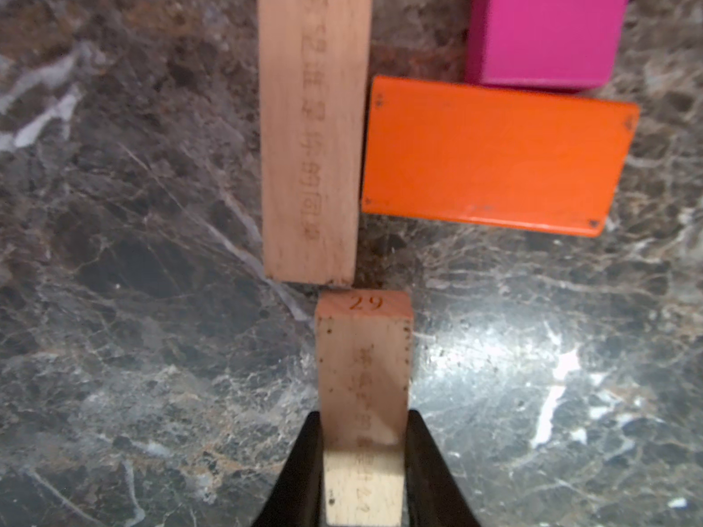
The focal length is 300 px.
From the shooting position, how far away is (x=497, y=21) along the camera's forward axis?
6.1 centimetres

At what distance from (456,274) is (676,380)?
0.276ft

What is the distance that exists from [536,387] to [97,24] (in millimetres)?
167

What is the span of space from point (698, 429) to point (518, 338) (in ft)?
0.246

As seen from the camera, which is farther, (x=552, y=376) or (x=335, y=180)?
(x=552, y=376)

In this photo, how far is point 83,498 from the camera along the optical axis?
13.7 cm

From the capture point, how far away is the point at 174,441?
0.403 feet

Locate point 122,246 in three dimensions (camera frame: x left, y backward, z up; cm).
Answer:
(7.4, -10.0, 0.5)

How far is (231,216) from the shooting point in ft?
0.307

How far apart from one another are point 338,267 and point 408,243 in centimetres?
2.5

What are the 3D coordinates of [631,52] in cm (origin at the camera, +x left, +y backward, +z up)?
(-7.1, -7.2, 5.0)

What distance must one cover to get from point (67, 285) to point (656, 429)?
0.211 meters

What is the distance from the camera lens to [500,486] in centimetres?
11.7

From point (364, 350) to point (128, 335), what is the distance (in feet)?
0.290

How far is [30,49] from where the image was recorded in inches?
3.34

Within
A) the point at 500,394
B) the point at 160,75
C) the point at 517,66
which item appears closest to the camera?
the point at 517,66

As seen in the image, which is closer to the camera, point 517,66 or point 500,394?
point 517,66

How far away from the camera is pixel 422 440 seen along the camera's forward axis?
7.8 centimetres

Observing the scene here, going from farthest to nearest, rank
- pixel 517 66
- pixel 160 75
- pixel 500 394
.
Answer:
pixel 500 394 > pixel 160 75 > pixel 517 66

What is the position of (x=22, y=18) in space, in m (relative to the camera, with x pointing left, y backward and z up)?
(0.088, -0.083, 0.061)

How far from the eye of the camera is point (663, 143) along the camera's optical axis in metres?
0.077

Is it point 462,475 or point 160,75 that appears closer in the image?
point 160,75

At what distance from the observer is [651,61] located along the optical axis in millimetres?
72
